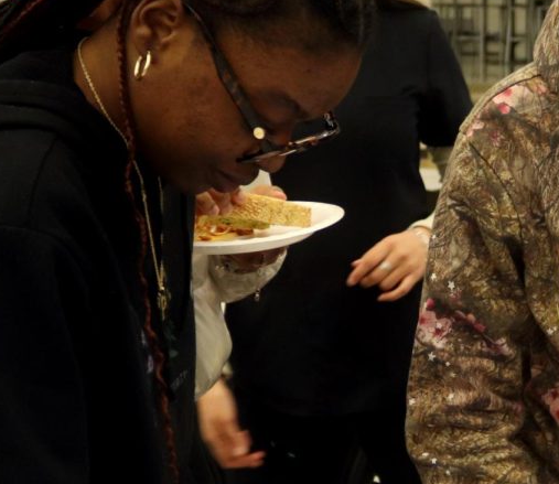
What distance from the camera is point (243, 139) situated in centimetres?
102

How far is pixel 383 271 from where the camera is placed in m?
2.34

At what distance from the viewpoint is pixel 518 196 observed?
147 cm

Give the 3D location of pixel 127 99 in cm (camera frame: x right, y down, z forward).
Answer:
(-10, -10, 102)

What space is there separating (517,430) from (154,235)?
1.92ft

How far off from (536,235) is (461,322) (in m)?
0.12

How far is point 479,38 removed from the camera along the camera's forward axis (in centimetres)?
1463

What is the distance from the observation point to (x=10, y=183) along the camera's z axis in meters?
0.92

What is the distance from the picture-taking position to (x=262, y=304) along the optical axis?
2.50 metres

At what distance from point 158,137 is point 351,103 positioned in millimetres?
1453

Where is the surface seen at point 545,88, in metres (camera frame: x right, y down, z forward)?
(0.27, -0.16, 1.50)

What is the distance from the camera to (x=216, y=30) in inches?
38.9

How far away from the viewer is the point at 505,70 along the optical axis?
1452 centimetres

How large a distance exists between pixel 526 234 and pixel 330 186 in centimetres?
101

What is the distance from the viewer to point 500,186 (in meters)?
1.47

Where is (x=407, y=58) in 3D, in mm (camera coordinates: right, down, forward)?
(220, -312, 2500)
